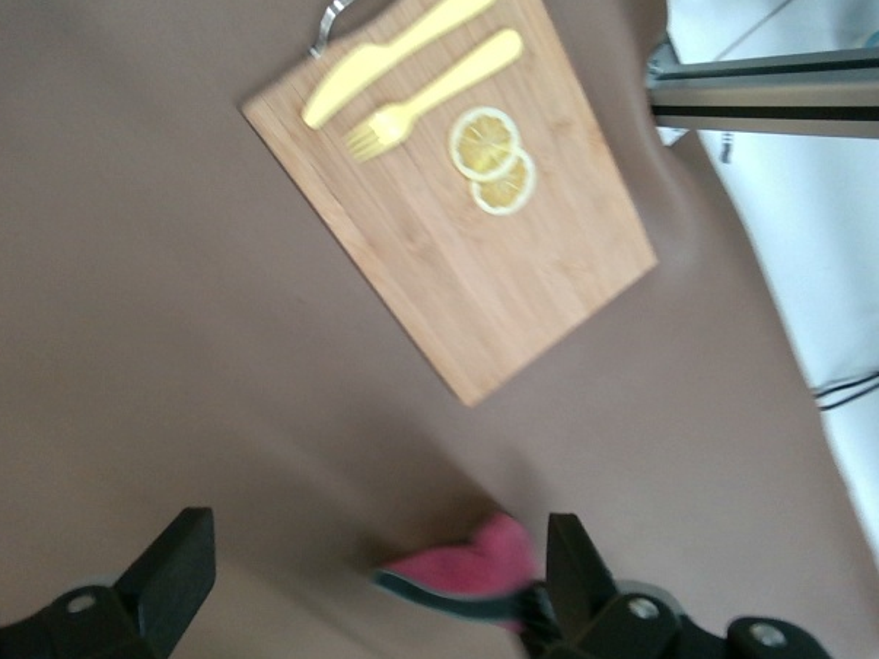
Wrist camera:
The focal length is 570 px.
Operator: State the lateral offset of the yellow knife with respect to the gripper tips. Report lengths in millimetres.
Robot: left: 28 mm
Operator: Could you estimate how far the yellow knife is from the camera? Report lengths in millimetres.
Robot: 415 mm
